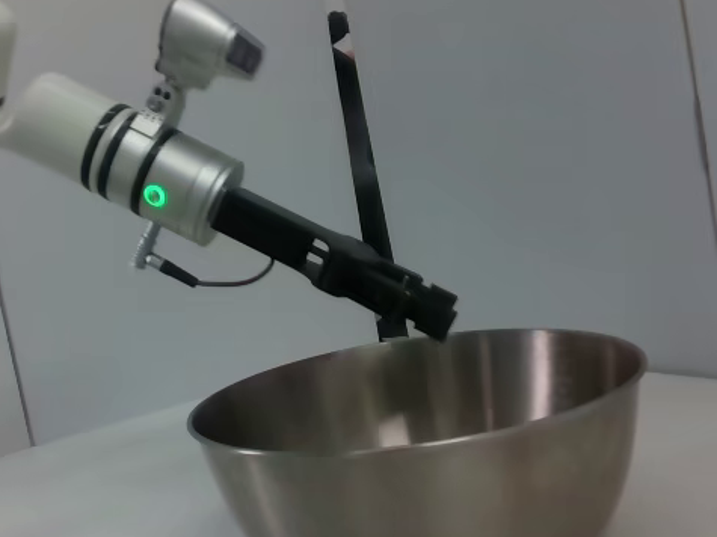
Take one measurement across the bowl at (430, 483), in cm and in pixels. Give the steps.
Actual size ≈ 18.6 cm
Edges: (225, 497), (632, 450)
Apparent size = √((632 − 225)² + (497 − 450)²) = 410 px
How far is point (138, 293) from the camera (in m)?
0.892
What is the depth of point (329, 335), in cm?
98.2
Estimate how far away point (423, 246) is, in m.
0.913
